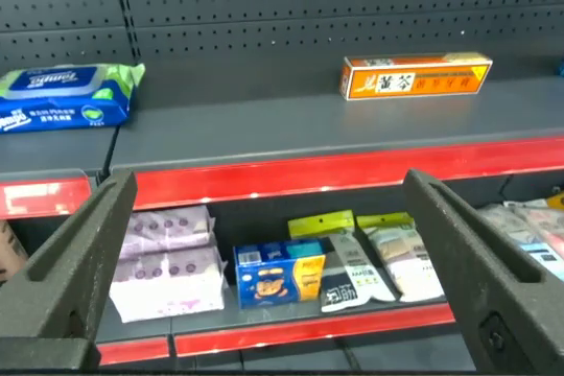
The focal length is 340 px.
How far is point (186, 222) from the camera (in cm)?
76.6
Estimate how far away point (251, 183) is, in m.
0.384
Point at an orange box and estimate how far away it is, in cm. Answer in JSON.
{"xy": [417, 76], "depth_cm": 45.2}
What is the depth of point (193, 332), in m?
0.683
